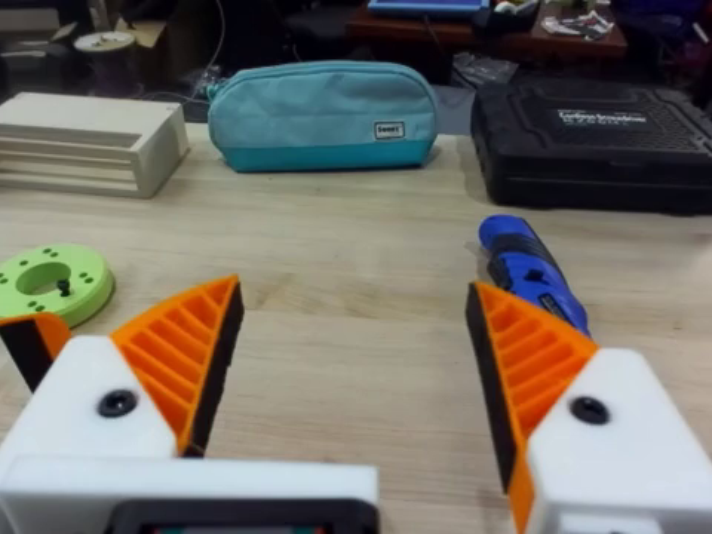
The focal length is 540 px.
1. For a two-finger grasp, how wide is the teal pouch at <318, 116>? Report lengths in metres. Tell me briefly.
Approximately 0.106 meters.
2. What's the biggest dimension of the teal pouch at <318, 116>? Report lengths in metres. Tell me briefly.
Looks like 0.235 meters.
3. Can you tell me which is farther away, the green disc at <21, 291> or the teal pouch at <318, 116>? Answer in a sentence.
The teal pouch, it's more distant.
